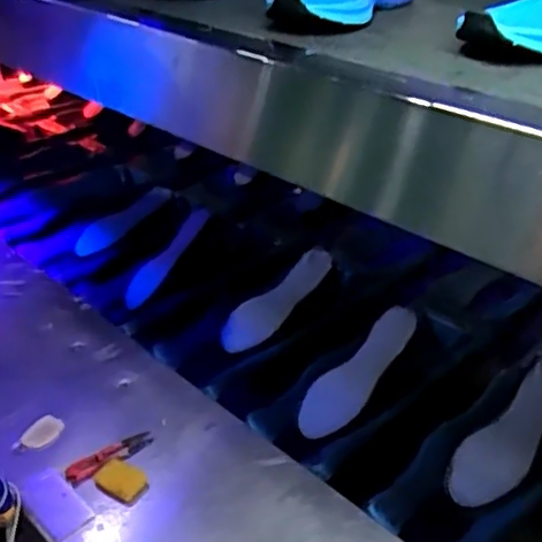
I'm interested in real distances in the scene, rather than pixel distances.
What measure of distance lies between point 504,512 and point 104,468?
1.449 ft

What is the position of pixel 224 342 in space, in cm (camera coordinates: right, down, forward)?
(-6.8, 10.5, 99.2)

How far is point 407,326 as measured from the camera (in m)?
0.899

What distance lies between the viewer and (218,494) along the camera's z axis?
70.7 centimetres

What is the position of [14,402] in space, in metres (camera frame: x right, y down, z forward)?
(-0.315, 0.161, 0.825)

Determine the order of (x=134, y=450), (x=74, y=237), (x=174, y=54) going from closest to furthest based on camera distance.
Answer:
(x=174, y=54)
(x=134, y=450)
(x=74, y=237)

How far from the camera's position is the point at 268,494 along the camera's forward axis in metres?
0.701

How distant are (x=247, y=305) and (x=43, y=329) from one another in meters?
0.294

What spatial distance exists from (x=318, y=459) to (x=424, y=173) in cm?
43.0

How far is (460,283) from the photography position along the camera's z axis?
111.4 centimetres

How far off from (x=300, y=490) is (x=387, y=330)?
0.918ft

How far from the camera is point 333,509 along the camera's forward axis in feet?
2.214

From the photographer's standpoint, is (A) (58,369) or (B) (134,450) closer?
(B) (134,450)

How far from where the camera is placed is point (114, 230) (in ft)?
4.053

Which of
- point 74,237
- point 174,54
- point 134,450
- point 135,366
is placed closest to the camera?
point 174,54

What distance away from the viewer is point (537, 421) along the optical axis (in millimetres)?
774

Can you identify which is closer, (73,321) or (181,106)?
(181,106)

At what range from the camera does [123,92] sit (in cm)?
68.2

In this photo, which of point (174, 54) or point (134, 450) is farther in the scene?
point (134, 450)

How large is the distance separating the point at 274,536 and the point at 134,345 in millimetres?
361

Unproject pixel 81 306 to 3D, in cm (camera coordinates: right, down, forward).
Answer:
(-28.3, 5.3, 100.6)

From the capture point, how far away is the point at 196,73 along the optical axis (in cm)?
60.9

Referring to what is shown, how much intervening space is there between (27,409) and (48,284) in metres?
0.278
